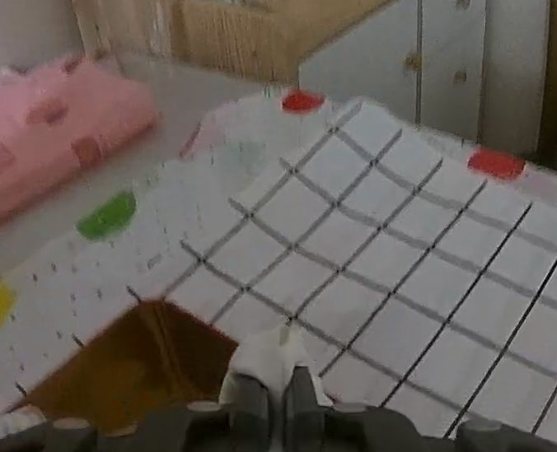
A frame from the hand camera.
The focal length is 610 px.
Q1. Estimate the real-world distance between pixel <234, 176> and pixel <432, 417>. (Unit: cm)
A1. My estimate is 24.7 centimeters.

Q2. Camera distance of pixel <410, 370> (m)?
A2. About 0.325 meters from the camera.

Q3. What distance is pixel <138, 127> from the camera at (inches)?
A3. The depth is 20.6 inches.

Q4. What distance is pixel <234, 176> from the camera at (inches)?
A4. 18.5 inches from the camera.

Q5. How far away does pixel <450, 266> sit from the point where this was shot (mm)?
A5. Roughly 379 millimeters from the viewpoint.

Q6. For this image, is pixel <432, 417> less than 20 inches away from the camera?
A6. Yep.

